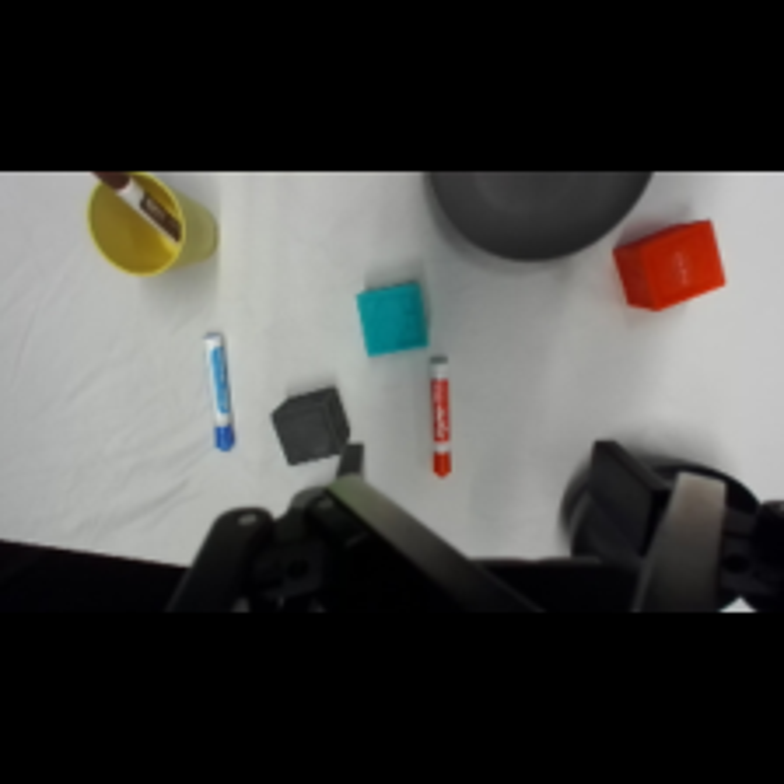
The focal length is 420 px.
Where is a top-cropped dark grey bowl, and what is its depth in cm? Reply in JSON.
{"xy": [533, 211], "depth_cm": 38.4}
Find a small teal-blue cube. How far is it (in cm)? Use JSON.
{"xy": [393, 316], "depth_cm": 37.3}
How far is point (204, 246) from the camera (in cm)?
38.7
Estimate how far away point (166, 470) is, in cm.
48.6
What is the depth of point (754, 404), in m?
0.42
